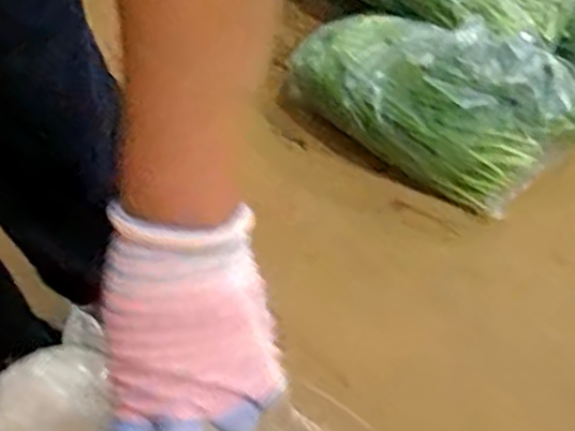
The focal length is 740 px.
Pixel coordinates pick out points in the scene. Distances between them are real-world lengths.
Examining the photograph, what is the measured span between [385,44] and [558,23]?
0.264 metres

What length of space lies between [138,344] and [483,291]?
753 millimetres

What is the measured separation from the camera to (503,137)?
3.263 feet

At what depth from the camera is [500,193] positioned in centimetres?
102.6

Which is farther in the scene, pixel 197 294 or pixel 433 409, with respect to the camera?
pixel 433 409

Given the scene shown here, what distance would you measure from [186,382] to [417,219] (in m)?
0.780

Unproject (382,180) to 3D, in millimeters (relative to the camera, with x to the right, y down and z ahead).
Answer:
(140, -49, 1088)

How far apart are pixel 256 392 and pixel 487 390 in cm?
67.8

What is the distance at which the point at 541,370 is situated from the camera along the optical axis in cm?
93.8

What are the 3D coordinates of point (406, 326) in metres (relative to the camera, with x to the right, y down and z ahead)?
(0.165, 0.155, 1.013)

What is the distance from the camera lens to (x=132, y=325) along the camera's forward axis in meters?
0.335

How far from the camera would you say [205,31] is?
0.285m

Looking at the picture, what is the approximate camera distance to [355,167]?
1.097m

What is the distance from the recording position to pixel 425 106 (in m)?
1.008

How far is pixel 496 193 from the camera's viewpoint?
1.025 meters

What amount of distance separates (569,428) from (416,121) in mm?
443

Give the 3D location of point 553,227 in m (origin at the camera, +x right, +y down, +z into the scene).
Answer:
(0.378, 0.019, 1.045)

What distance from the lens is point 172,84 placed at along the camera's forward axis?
11.60 inches

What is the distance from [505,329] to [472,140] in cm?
25.8
